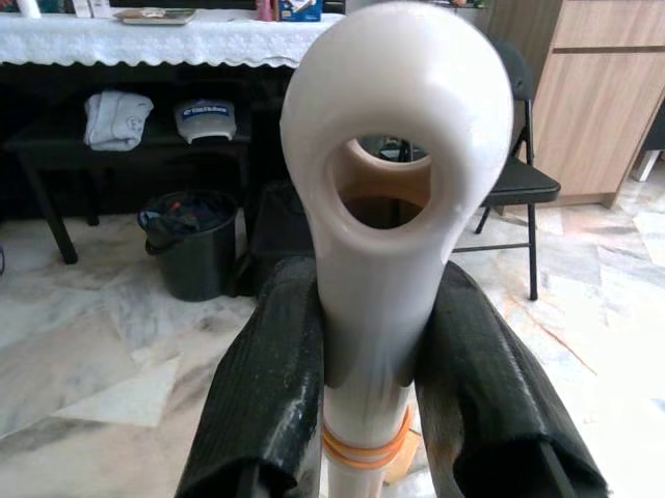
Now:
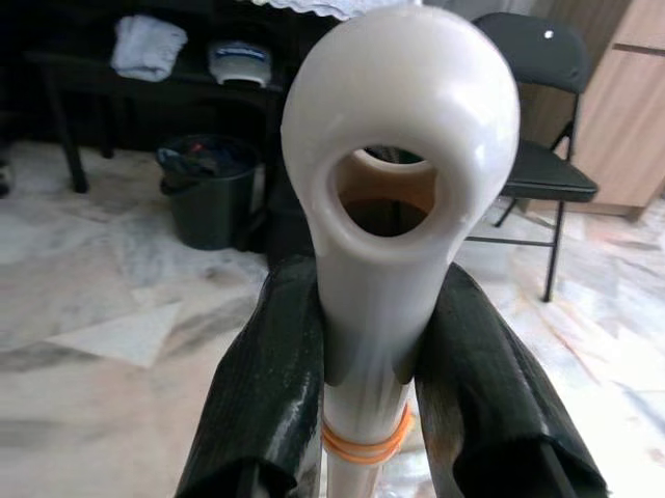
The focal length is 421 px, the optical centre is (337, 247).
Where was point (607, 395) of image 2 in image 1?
[605, 383]
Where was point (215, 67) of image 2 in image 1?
[183, 128]
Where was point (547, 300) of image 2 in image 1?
[533, 298]
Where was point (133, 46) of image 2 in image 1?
[103, 121]
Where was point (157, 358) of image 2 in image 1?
[162, 416]
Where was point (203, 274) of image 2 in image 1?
[197, 325]
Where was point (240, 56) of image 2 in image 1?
[205, 114]
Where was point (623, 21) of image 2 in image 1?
[558, 27]
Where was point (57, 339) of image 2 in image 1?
[63, 412]
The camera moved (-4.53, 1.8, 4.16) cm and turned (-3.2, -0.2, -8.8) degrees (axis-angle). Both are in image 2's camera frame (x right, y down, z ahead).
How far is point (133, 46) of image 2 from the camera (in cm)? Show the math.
Same point in image 1: (103, 121)
Lens distortion: small
Corrected for the turn = (103, 121) rotated by (3.2, 0.2, 8.8) degrees = (124, 60)
Disparity in y = 60 - 46 = 14 px
Pixels from centre = 60 - 247 = -187 px
Depth = (focal length · move down - pixels from centre · move ahead) / disparity = (421 · 1.8 - (-187) · 4.16) / 14 = (757.8 - (-777.92)) / 14 = 1535.72 / 14 = 109.7 cm
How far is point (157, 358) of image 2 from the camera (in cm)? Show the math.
Same point in image 1: (162, 416)
Lens distortion: small
Corrected for the turn = (162, 416) rotated by (3.2, 0.2, 8.8) degrees = (145, 361)
Disparity in x = 145 - 157 = -12 px
Pixels from centre = 145 - 337 = -192 px
Depth = (focal length · move right - pixels from centre · move ahead) / disparity = (421 · (-4.53) - (-192) · 4.16) / (-12) = (-1907.13 - (-798.72)) / (-12) = -1108.41 / (-12) = 92.4 cm
